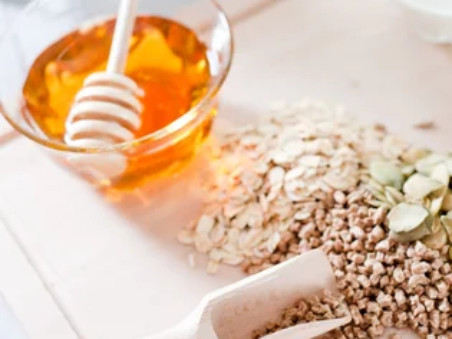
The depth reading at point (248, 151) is 60.4cm.
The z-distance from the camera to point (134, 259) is 58.5cm.
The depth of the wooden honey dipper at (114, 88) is 58.4cm.
